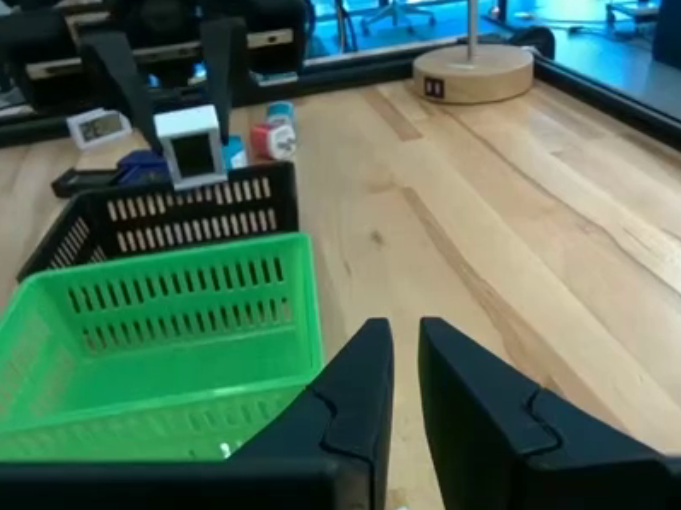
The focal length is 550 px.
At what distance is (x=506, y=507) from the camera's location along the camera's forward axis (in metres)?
0.062

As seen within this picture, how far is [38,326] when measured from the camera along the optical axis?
0.292 metres

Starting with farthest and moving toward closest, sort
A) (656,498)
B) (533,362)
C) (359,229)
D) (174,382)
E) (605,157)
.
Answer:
1. (605,157)
2. (359,229)
3. (174,382)
4. (533,362)
5. (656,498)

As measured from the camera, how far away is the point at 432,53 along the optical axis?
27.34 inches

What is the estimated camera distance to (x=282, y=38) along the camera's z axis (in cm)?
38.6

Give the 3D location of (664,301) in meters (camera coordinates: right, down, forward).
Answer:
(0.184, 0.026, 0.306)

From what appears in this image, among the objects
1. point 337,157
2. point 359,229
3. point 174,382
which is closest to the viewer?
point 174,382

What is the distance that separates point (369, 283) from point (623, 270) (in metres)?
0.158

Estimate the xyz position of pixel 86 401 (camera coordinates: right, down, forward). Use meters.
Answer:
(-0.134, 0.077, 0.296)

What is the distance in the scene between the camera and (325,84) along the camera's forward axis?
28.15 inches

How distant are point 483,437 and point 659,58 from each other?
13.415ft

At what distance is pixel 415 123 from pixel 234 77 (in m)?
0.266

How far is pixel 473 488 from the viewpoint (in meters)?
0.073

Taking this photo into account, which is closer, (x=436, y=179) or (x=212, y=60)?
(x=212, y=60)

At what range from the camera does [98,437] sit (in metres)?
0.217

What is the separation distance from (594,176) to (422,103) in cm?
25.1

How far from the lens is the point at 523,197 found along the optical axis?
0.426m

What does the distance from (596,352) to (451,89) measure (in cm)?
41.0

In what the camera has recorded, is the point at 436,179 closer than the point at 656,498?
No

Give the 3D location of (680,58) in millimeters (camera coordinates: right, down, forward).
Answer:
(2051, -1186, 3241)

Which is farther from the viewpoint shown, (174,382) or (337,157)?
(337,157)

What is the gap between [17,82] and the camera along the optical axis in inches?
13.77
